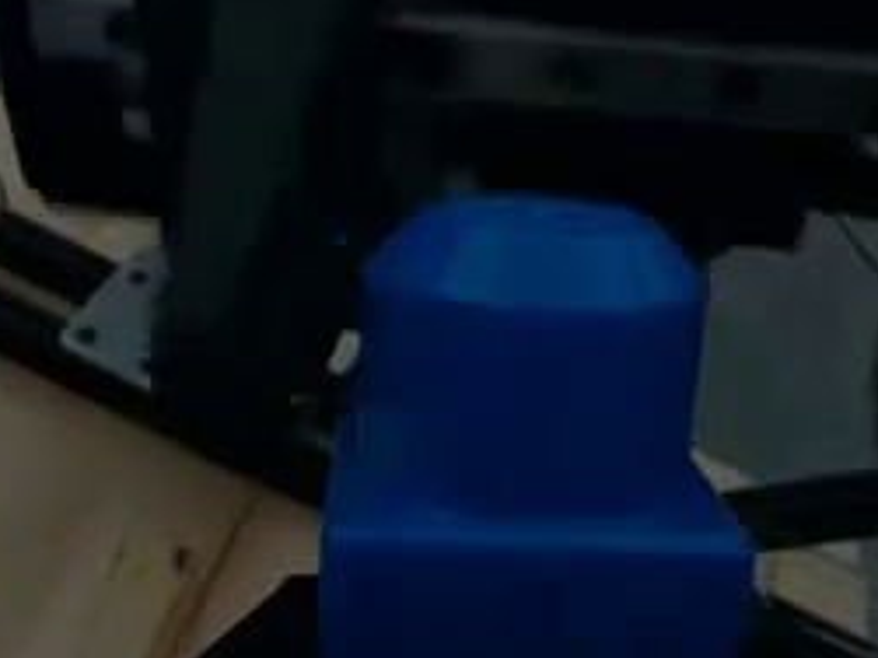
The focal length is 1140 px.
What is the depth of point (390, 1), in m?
0.141
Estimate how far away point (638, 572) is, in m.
0.081
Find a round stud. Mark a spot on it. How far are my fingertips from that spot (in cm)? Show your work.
Where the fingertips would meet: at (515, 635), depth ≈ 11.0 cm
Round stud: at (526, 586), depth ≈ 8.1 cm
Ahead = object depth - fingertip depth = 8.1 - 11.0 = -2.9 cm
Right of the fingertips ≈ -0.2 cm
Down from the fingertips ≈ -0.8 cm
Total distance = √(ahead² + right² + down²) = √((-2.9)² + (-0.2)² + (-0.8)²) = 3.0 cm
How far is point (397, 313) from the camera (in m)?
0.084
